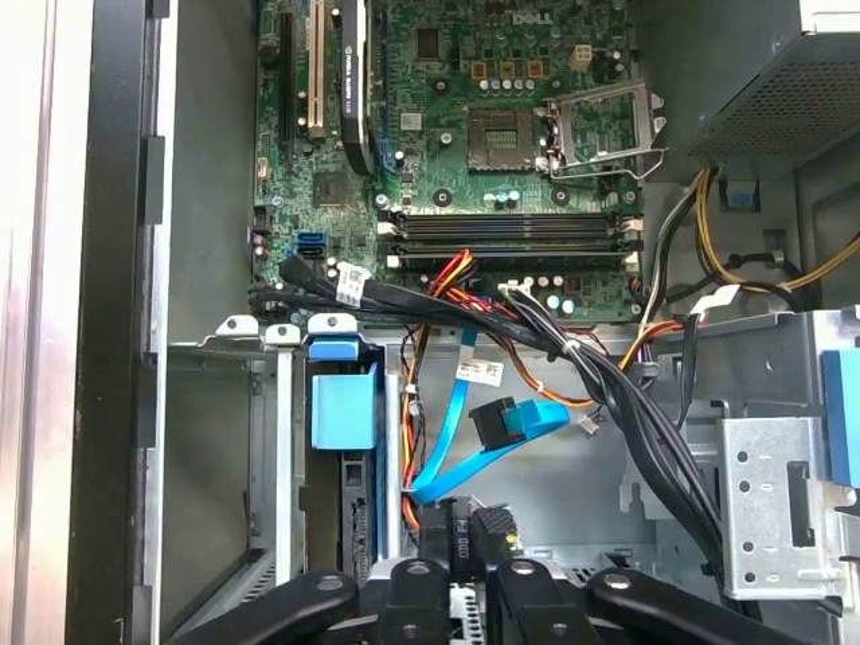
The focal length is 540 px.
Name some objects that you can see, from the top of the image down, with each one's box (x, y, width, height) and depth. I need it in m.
- green motherboard: [254, 0, 387, 325], 0.346 m
- yellow cable: [696, 171, 164, 122], 0.278 m
- blue plastic latch: [728, 192, 26, 16], 0.347 m
- black cable bundle: [665, 253, 137, 52], 0.343 m
- black cable bundle: [250, 257, 302, 95], 0.262 m
- black cable bundle: [507, 290, 254, 329], 0.221 m
- metal drive bracket: [308, 313, 51, 23], 0.190 m
- metal drive bracket: [191, 314, 111, 43], 0.191 m
- blue plastic latch: [309, 336, 50, 25], 0.186 m
- blue plastic latch: [821, 349, 39, 139], 0.174 m
- blue plastic latch: [312, 364, 64, 86], 0.189 m
- metal drive bracket: [719, 418, 141, 192], 0.180 m

